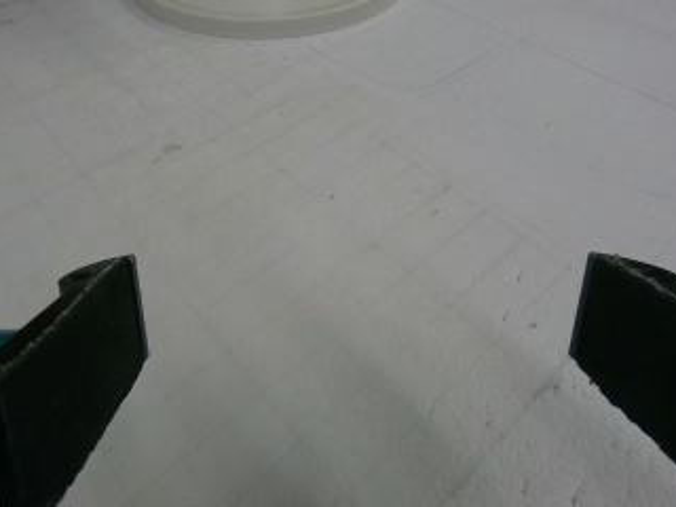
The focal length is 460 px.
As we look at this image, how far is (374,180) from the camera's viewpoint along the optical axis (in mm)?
206

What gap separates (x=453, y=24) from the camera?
296mm

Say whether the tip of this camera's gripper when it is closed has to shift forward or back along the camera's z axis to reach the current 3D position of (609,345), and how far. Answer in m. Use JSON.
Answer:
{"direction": "back", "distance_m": 0.027}

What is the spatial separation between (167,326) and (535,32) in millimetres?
277

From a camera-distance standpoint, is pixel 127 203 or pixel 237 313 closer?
pixel 237 313

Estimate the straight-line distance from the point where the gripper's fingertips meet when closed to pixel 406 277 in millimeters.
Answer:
66

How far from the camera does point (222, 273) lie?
174 millimetres

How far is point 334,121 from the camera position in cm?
23.2

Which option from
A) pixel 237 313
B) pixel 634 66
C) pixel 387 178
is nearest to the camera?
pixel 237 313

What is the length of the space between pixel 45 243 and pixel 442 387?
0.536ft

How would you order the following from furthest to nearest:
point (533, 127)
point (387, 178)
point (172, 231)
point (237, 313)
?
point (533, 127), point (387, 178), point (172, 231), point (237, 313)

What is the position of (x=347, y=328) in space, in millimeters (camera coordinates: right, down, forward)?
(3, 26, 161)

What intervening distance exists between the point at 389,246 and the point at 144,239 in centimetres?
9.9

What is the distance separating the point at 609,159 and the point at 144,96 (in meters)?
0.235

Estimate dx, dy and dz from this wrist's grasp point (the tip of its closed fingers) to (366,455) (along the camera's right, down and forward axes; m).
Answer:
(0.007, 0.053, 0.022)

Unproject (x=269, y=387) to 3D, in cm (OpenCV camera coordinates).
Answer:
(-2.2, 4.3, 14.7)

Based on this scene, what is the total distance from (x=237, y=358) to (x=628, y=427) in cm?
12.2

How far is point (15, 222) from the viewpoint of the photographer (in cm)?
18.7

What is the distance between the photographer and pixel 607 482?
0.436 ft

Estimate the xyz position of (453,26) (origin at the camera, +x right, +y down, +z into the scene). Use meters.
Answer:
(0.072, -0.143, 0.293)

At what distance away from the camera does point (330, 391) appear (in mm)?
147

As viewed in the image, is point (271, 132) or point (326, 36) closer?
point (271, 132)

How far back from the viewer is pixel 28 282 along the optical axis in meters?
0.169

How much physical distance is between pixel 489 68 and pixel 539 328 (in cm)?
16.6

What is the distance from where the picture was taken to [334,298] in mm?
168

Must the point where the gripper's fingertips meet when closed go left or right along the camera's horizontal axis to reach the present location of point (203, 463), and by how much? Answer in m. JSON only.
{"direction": "left", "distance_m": 0.041}

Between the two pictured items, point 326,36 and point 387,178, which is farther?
point 326,36
